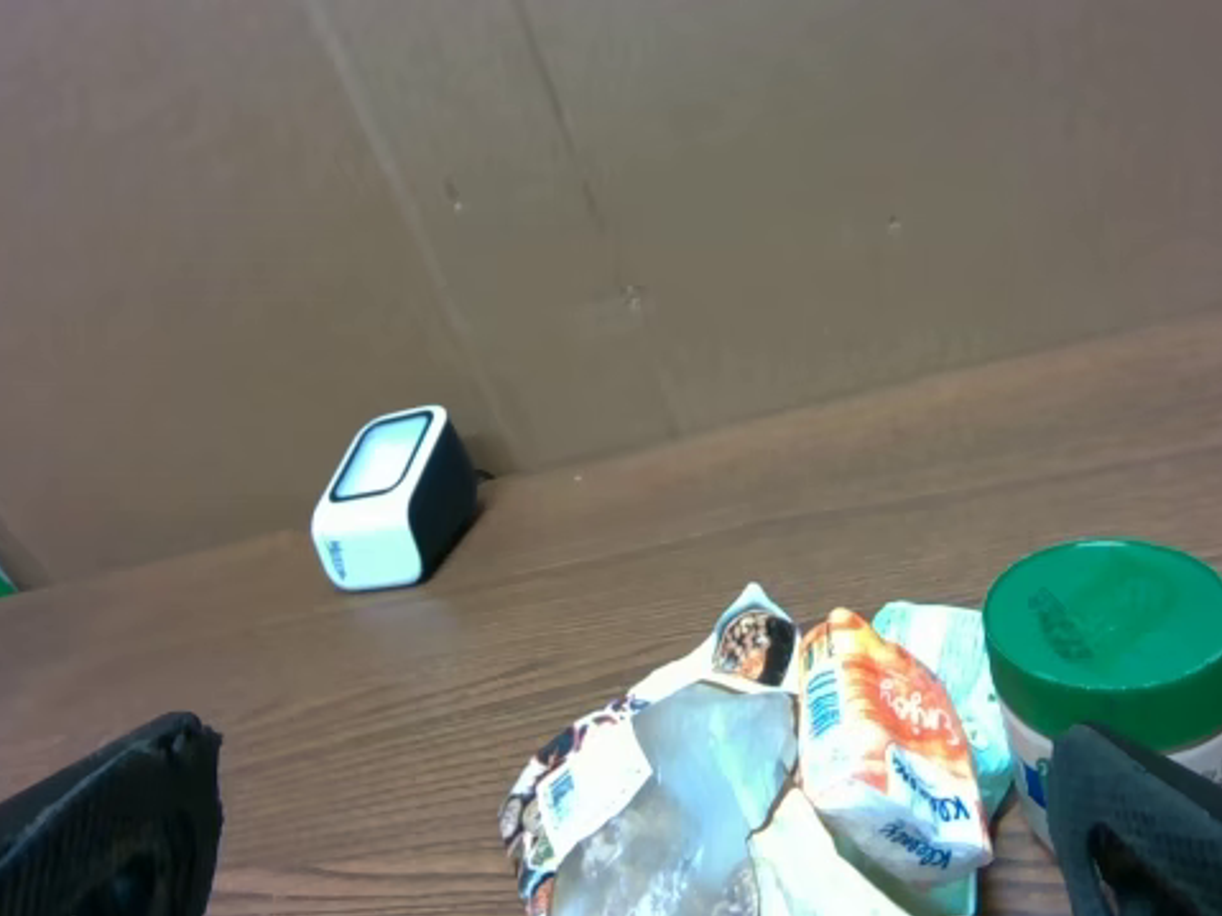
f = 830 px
Operator: If the image were mirrored left-to-right, which side would the white barcode label at 600,776 be on relative to the orange foil pouch at 883,756, left or right?
Robot: right
Operator: If the white barcode label at 600,776 had been mistakenly moved to exactly where the teal-and-white crinkly foil packet at 934,634 is, which way would it need to go back in the image, right or left?
Robot: left
Operator: In which direction, left or right, would the teal-and-white crinkly foil packet at 934,634 travel across the frame if it were brought toward the middle?
Robot: left
Operator: After rotating the photo 90 degrees clockwise, is the round green cap at 1111,613 higher or lower than the orange foil pouch at 883,756?
Robot: lower
